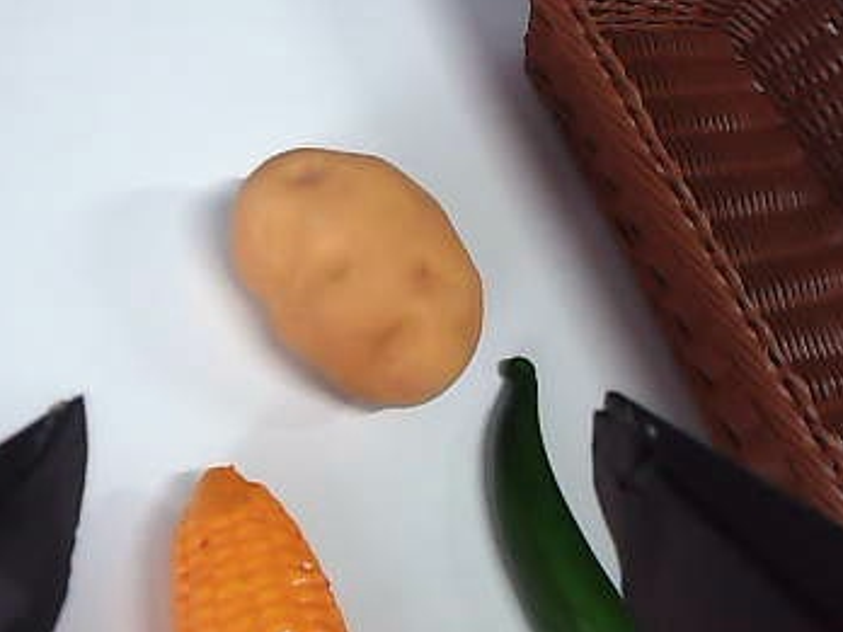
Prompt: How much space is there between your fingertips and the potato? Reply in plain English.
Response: Around 192 mm to the potato.

